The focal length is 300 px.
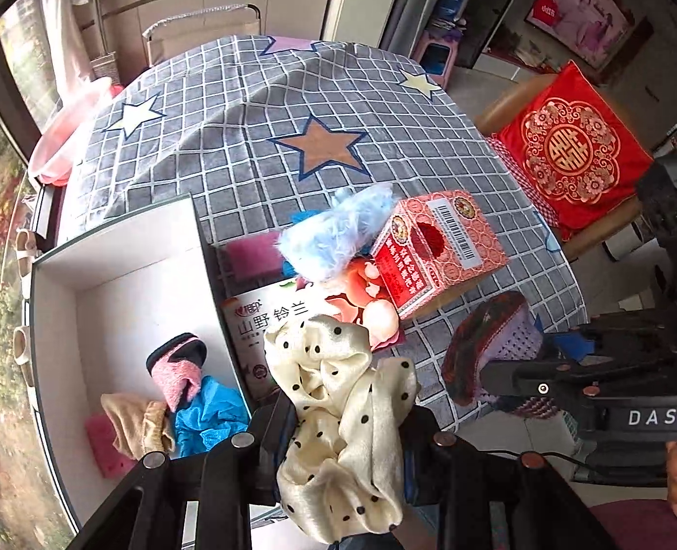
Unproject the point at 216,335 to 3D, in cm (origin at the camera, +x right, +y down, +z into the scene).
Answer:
(-13.1, 6.2, 29.8)

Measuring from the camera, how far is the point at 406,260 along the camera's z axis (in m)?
0.242

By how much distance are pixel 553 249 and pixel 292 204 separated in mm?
463

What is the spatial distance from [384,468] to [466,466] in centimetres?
2.2

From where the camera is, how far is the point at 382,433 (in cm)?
7.0

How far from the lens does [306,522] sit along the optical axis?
0.181 feet

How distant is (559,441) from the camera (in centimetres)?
84.7

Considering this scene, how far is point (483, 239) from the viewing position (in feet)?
0.742

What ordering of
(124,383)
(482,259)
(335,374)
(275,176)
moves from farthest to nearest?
1. (275,176)
2. (124,383)
3. (482,259)
4. (335,374)

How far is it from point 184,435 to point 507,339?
27.3cm

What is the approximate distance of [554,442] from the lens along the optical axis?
0.844m

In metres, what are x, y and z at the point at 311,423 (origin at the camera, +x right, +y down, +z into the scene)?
(-0.009, 0.048, 0.088)

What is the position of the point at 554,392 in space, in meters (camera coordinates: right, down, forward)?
(0.096, 0.049, 0.100)

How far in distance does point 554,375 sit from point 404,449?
0.272ft

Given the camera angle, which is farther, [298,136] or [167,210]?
[298,136]

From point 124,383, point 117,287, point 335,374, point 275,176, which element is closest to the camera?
point 335,374

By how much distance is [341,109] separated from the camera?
1.617 ft

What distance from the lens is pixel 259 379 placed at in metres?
0.234

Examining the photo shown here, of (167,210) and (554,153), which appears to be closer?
(167,210)

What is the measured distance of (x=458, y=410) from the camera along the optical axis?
1.002 feet

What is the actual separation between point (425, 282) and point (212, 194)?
0.989 feet

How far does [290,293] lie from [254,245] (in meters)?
0.093
